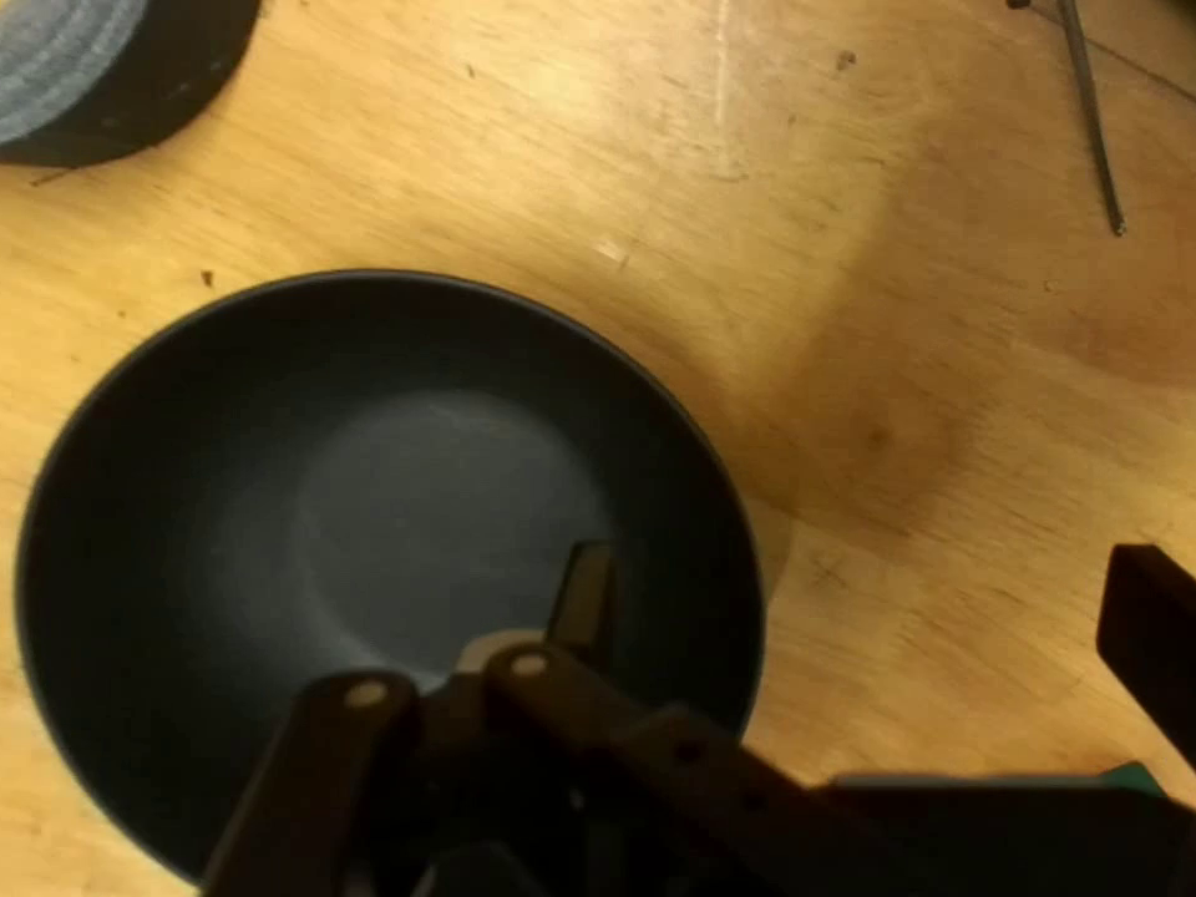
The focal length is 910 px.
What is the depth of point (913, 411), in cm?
27.1
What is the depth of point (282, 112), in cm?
25.0
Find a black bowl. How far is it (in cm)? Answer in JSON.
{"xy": [343, 462], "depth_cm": 26.5}
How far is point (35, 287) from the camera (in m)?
0.262
